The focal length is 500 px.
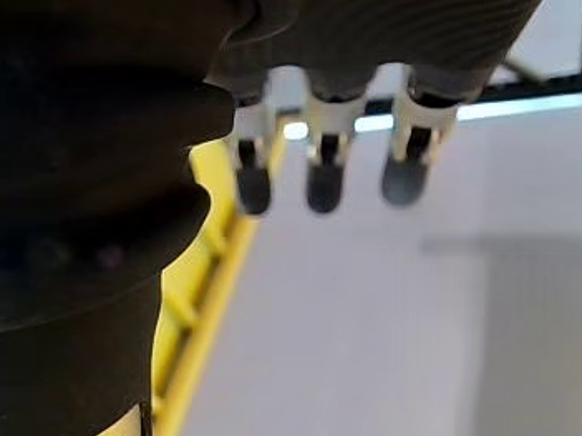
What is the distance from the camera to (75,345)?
6.4 cm

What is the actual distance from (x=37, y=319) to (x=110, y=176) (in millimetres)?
19

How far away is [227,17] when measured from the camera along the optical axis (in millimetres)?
71

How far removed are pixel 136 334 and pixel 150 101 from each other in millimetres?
34

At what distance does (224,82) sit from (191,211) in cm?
6.6

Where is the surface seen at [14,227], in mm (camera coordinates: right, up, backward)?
(-31, -1, -54)

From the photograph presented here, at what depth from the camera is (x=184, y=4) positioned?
62 mm

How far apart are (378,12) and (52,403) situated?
85 millimetres

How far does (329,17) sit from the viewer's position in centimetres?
9.6

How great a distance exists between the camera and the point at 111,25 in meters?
0.054

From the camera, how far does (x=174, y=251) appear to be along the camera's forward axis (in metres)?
0.070

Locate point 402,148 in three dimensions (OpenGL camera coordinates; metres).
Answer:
(0.040, 0.024, -0.185)

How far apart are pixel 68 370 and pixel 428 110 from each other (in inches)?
5.17

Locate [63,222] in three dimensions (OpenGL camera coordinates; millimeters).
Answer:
(-27, -1, -58)

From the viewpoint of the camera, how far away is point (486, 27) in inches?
3.90

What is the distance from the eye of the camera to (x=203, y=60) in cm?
6.9

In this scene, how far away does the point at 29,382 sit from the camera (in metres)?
0.063

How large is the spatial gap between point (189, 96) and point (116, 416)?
50 mm
